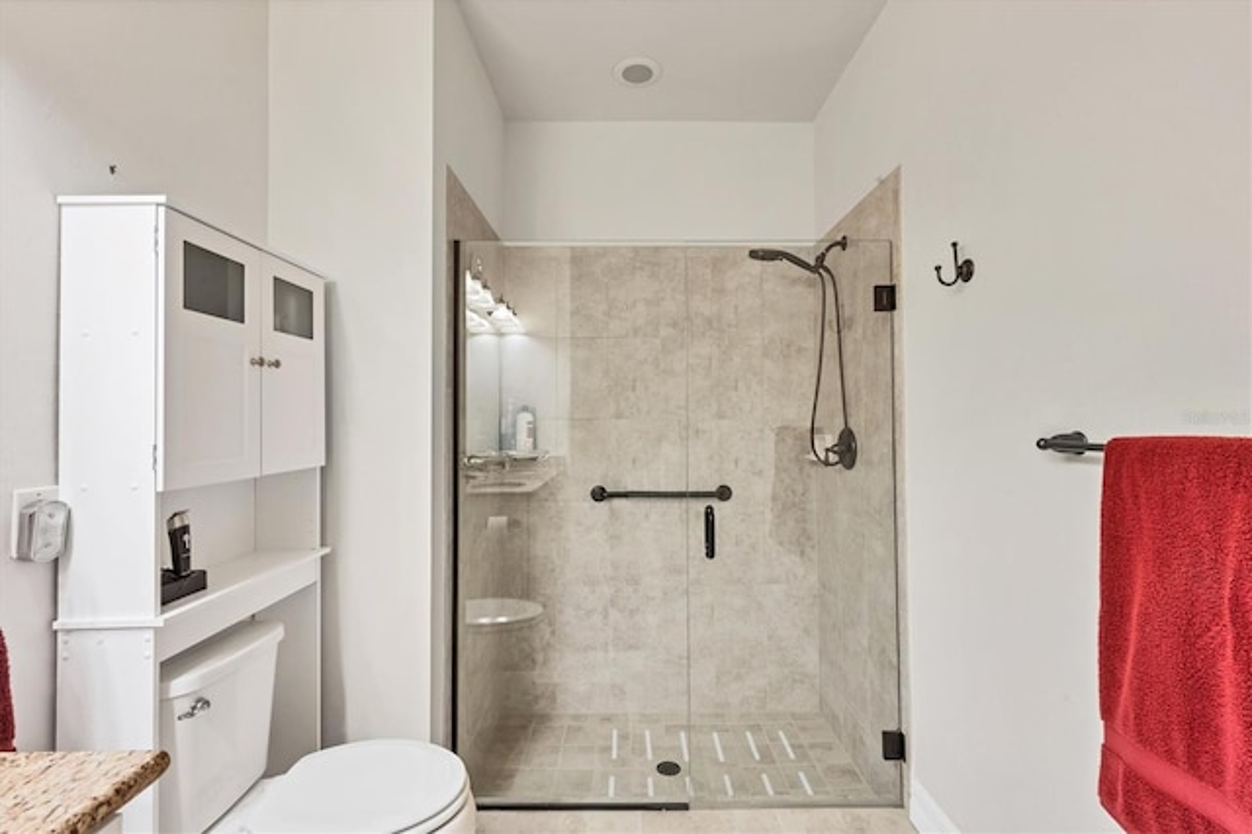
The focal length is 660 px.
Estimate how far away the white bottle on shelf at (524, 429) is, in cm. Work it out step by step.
Edge pixels: (525, 405), (525, 453)
True size ≈ 17.1 cm
Apparent size = 453 - 405 = 48 px
Distance from the camera = focal length * true size / apparent size = 660 * 17.1 / 48 = 235.1 cm
